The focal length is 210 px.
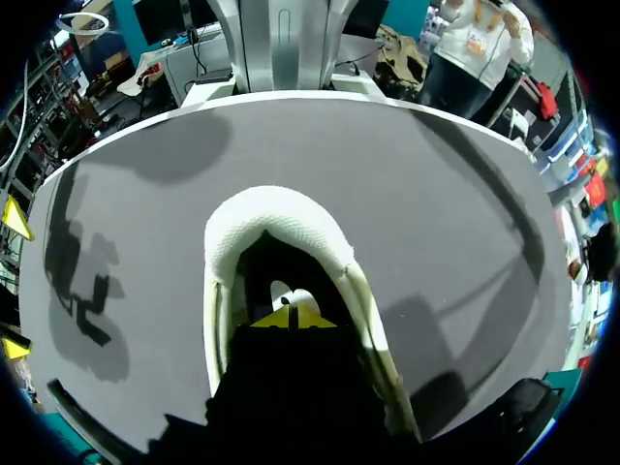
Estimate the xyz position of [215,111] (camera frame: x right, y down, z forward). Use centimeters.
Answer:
(-13.0, -17.9, 25.2)

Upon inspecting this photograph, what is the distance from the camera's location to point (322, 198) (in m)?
0.198

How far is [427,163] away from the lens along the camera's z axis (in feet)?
0.749

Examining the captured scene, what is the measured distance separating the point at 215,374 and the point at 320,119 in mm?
284

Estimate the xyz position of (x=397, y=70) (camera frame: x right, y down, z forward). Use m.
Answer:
(0.746, -1.247, 1.098)

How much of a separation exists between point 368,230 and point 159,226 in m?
0.213

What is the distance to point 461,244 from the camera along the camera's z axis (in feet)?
0.606

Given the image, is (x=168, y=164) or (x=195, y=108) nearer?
(x=168, y=164)

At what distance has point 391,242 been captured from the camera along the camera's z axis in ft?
0.599

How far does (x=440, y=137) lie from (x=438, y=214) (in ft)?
0.544

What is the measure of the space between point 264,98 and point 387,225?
0.256 metres

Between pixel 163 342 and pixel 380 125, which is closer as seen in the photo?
pixel 163 342

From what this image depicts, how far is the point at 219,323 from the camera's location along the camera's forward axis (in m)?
0.081

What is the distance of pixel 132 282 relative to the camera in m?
0.155

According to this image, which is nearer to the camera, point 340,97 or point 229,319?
point 229,319

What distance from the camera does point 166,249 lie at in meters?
0.171

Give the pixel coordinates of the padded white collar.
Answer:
(276,216)

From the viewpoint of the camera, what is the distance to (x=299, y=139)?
22.8 centimetres
